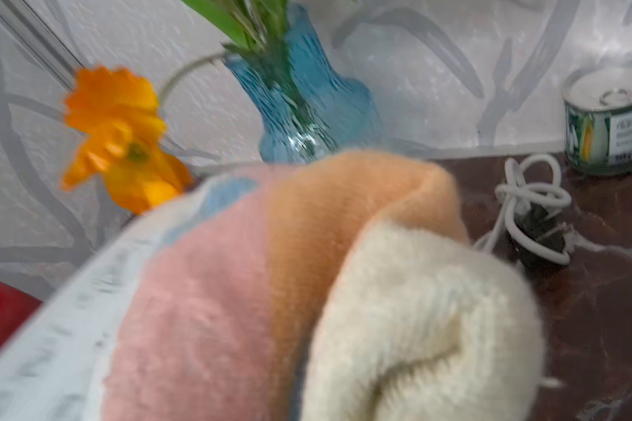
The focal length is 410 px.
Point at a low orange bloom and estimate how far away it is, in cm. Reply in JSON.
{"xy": [110, 102], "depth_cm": 17.7}
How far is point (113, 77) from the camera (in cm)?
17.4
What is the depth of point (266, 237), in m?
0.078
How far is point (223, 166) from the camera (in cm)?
69.7
